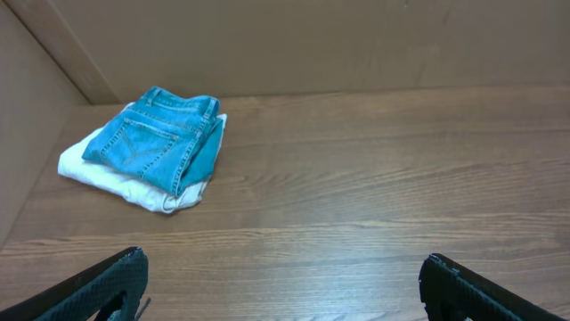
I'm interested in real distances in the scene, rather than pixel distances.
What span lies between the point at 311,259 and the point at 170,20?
1.844ft

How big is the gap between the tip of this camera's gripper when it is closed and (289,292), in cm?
45.2

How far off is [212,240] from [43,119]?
19.80 inches

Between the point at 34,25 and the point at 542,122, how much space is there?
47.02 inches

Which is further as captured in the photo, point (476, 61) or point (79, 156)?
point (476, 61)

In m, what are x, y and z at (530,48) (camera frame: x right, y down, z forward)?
(0.595, -0.274, 0.697)

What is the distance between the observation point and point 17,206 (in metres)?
0.597

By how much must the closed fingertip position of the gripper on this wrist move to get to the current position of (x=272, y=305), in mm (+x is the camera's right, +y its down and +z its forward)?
(-21, 211, 396)

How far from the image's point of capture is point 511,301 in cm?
6.2

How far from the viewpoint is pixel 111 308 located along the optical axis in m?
0.082

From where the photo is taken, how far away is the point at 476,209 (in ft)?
1.917

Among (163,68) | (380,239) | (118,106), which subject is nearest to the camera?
(380,239)

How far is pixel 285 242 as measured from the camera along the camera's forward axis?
554mm

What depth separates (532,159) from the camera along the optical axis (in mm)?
652

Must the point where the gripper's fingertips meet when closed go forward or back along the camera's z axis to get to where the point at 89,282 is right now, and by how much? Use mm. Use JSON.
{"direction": "back", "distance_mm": 27}

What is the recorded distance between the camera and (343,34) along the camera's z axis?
2.110 feet

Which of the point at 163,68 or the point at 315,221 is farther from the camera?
the point at 163,68

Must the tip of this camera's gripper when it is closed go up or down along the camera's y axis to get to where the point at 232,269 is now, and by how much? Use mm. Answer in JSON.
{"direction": "down", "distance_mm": 164}

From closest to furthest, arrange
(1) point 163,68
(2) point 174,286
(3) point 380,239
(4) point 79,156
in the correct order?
(2) point 174,286, (3) point 380,239, (4) point 79,156, (1) point 163,68

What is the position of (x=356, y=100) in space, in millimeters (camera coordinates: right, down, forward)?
(188, -162, 770)

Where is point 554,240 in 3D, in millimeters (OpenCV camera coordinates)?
(510, 150, 544)

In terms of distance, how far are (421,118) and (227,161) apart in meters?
0.493

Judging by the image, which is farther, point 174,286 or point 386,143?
point 386,143

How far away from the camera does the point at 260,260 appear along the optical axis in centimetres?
53.5

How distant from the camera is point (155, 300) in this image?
49.9 centimetres

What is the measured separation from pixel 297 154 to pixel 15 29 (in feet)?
2.135

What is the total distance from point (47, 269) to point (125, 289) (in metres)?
0.621
